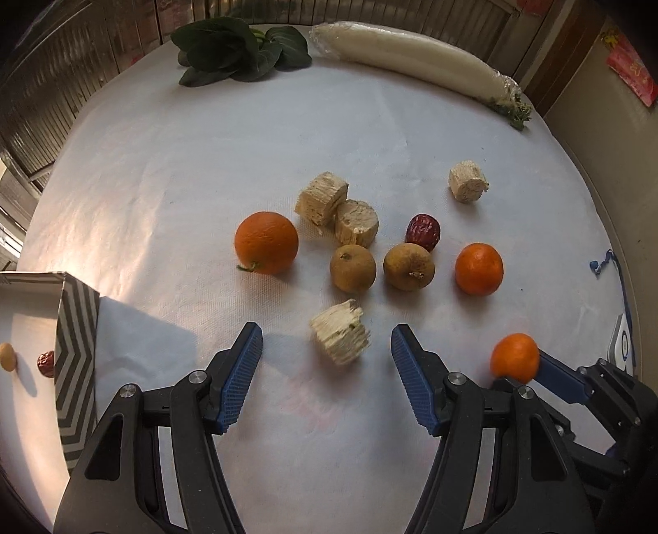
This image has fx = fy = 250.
Prompt: Check whether the distance from the camera to the pale rough chunk near x=339, y=337 is below 4 cm.
Response: no

Prompt: Check whether the distance from the camera to the long white radish near x=415, y=66 is below 10 cm.
Response: no

Prompt: Check whether the distance from the camera to pixel x=208, y=66 is below 10 cm.
Response: no

Prompt: Check whether the distance from the camera to pixel x=306, y=381 is below 8 cm.
Response: no

Prompt: Check whether the distance from the camera to the red date near x=422, y=231 is below 6.8 cm.
Response: no

Prompt: Check whether the distance from the camera to the stem near x=253, y=266 is below 5 cm.
Response: no

